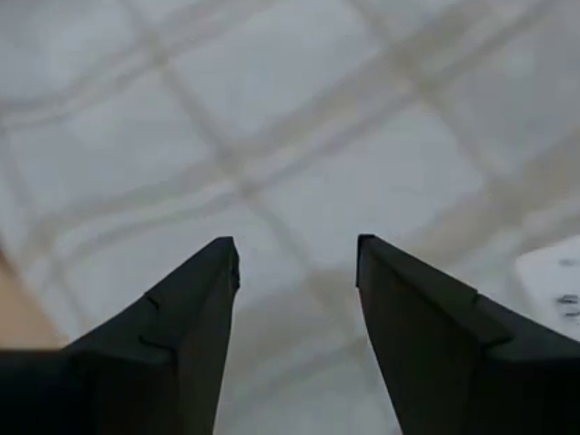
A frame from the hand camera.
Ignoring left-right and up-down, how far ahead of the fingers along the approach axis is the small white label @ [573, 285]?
51 mm in the pointing direction.

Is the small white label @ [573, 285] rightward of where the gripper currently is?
yes

